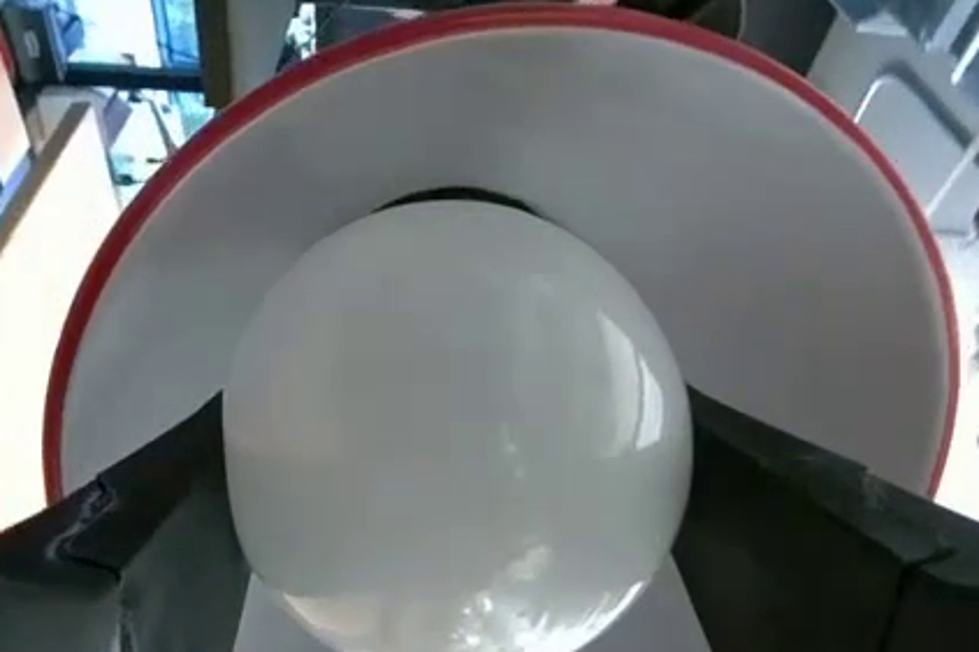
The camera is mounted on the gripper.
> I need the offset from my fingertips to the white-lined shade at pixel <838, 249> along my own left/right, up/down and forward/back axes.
You'd move 5.6 centimeters right, 2.2 centimeters up and 1.1 centimeters forward.
